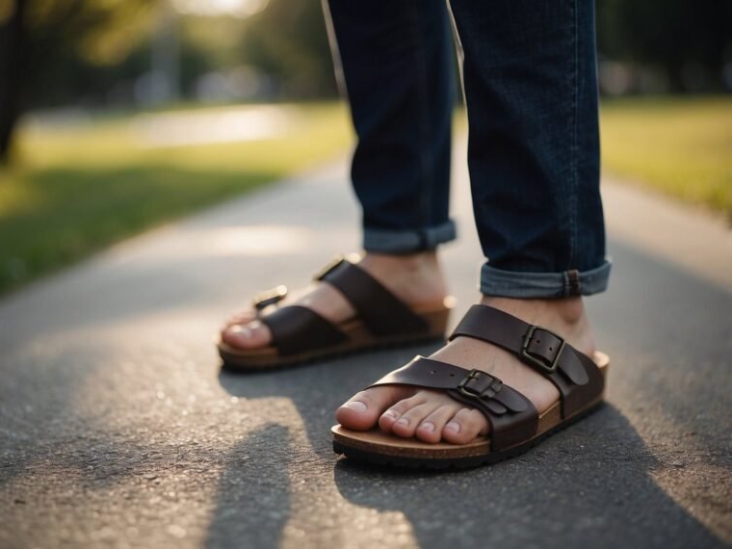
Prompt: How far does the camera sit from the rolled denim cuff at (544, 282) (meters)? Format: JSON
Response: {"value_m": 1.161}

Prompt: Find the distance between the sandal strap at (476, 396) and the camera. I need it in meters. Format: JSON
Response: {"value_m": 1.095}

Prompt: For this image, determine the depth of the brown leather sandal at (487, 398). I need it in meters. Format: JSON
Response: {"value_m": 1.096}

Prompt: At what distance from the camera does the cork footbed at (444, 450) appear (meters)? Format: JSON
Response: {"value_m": 1.061}

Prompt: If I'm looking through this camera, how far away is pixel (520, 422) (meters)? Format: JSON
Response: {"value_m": 1.091}

